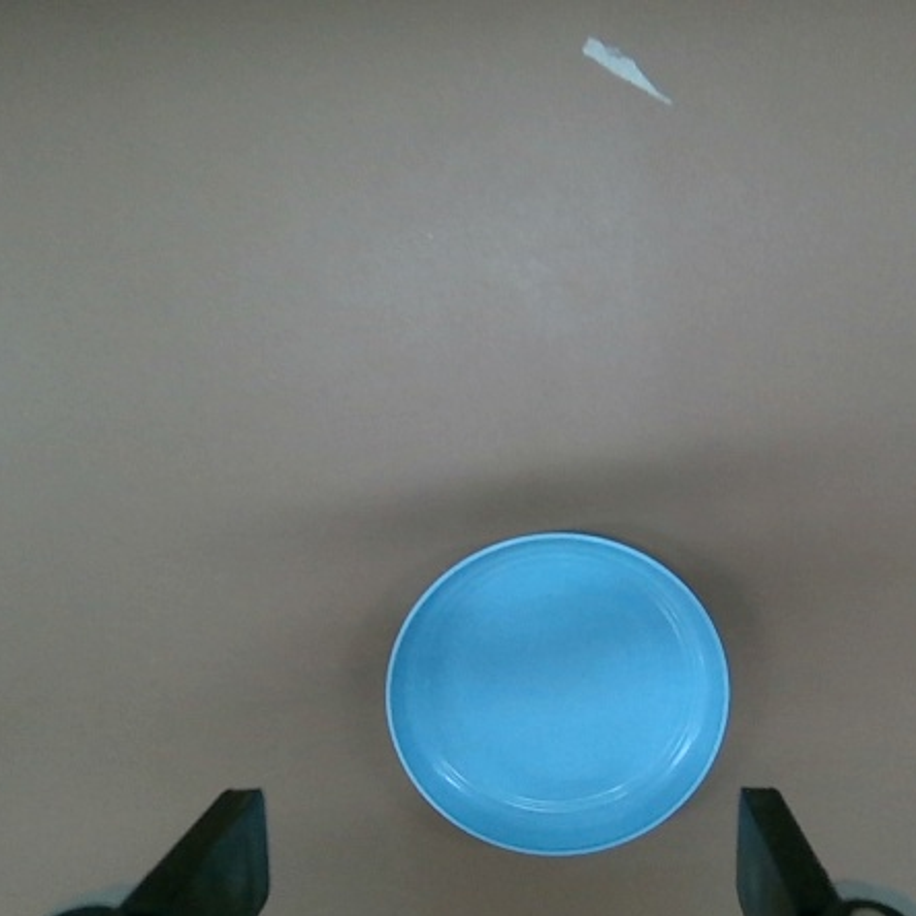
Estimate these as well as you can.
Prompt: Edge to edge, how wide is the blue plate at (560,669)?
1. 0.653 m
2. 0.357 m
3. 0.107 m
4. 0.195 m
Response: 4.

